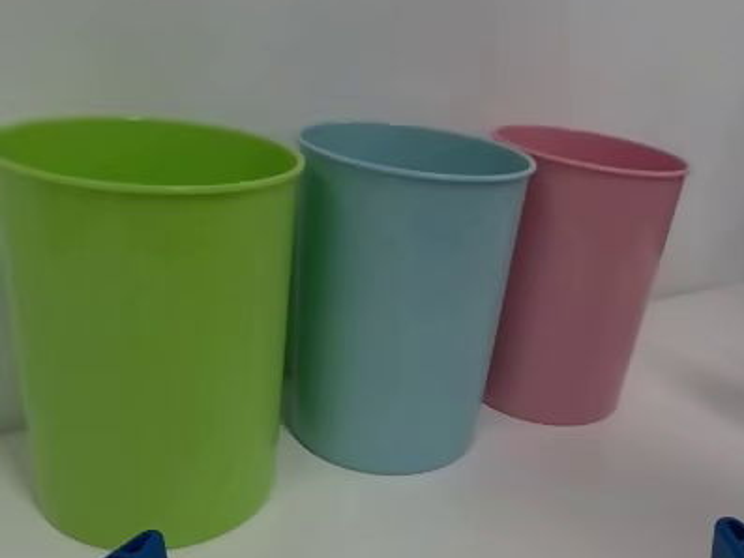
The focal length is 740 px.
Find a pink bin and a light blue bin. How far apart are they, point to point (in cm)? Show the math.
Pink bin: pixel (591, 236), depth: about 55.9 cm
Light blue bin: pixel (401, 270), depth: about 46.2 cm
Gap across the image: about 14.2 cm
Depth gap = 55.9 - 46.2 = 9.7 cm
Straight-line distance = sqrt(gap across the image^2 + depth gap^2) = sqrt(14.2^2 + 9.7^2) = 17.2 cm
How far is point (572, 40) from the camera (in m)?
0.686
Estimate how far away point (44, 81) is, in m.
0.460
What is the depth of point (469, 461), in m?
0.566
